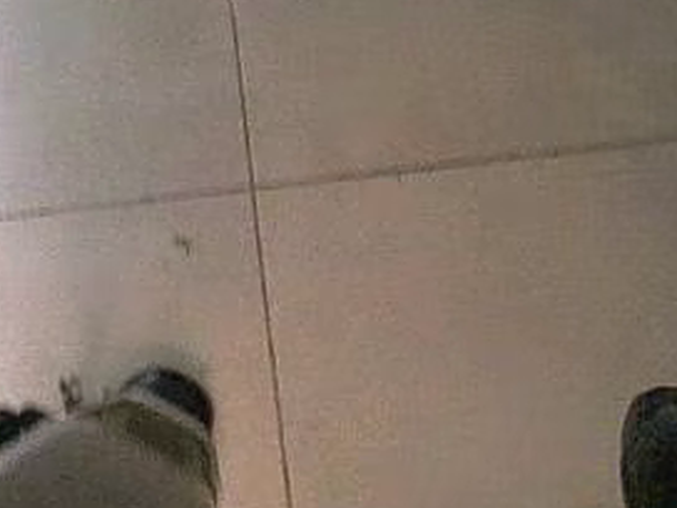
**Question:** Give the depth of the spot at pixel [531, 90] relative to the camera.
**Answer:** Approximately 0.628 meters.

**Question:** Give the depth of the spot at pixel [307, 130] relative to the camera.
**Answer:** Estimated at 0.614 meters.

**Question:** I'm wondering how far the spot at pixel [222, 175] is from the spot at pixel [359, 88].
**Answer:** Close to 0.097 meters.

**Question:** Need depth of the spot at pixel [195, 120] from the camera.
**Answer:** Its depth is about 0.608 meters.

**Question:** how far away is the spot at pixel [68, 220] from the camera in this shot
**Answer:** 0.601 meters, roughly.

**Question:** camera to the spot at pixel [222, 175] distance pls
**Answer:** 0.609 meters.

